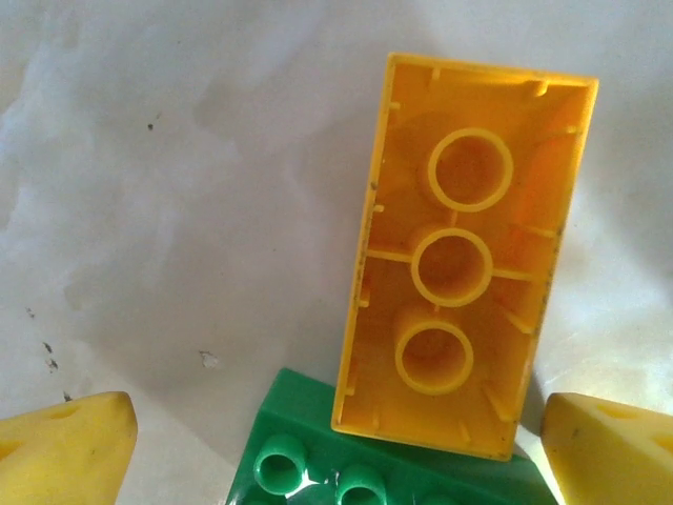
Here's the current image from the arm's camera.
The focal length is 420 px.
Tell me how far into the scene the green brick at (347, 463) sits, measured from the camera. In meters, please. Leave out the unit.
0.076
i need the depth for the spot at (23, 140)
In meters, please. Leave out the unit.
0.095
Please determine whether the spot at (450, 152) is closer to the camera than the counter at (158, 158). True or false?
True
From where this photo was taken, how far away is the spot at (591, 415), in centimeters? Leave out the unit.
7.7
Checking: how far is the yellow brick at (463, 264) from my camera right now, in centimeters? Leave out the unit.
7.4
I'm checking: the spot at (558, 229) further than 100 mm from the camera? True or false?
False
